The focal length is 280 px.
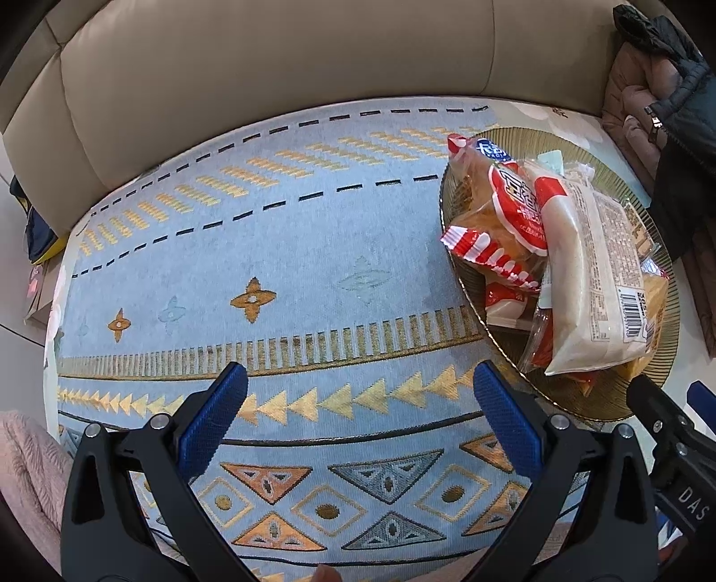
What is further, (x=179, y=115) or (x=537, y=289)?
(x=179, y=115)

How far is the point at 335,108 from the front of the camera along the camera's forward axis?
318 millimetres

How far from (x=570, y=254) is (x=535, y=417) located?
0.092m

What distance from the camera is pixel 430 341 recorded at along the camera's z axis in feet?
0.660

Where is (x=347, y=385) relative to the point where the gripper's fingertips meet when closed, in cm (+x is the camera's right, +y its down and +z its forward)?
(-0.5, 3.4, 6.3)

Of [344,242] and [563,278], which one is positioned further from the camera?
[344,242]

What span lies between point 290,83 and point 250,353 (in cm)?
33.6

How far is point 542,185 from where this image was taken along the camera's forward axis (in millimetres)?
129

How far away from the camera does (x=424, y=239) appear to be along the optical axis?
0.237 m

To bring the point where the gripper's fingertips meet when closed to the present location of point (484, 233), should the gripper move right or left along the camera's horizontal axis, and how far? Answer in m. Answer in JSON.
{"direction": "right", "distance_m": 0.070}

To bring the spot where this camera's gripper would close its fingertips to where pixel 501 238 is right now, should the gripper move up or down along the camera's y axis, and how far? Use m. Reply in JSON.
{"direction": "up", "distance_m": 0.063}

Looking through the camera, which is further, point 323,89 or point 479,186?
point 323,89

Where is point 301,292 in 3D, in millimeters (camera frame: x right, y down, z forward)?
(-45, 1, 229)

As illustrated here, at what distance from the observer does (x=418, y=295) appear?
0.712ft

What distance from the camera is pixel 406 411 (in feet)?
0.595

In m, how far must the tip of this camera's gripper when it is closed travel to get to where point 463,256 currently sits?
0.078

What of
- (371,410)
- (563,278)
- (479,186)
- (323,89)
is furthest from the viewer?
(323,89)

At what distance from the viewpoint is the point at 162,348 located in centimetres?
22.0

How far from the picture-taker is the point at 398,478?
0.531 ft

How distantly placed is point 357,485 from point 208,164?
40.3 centimetres

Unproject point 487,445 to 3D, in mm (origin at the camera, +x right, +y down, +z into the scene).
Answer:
(97, 113, 163)

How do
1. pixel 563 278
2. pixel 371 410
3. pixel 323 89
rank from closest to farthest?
1. pixel 563 278
2. pixel 371 410
3. pixel 323 89

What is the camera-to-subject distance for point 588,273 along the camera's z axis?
105 mm

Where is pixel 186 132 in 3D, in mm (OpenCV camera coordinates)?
(-255, -238, 308)

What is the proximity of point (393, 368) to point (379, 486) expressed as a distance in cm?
9.0

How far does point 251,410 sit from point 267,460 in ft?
0.137

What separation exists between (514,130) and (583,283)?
178 millimetres
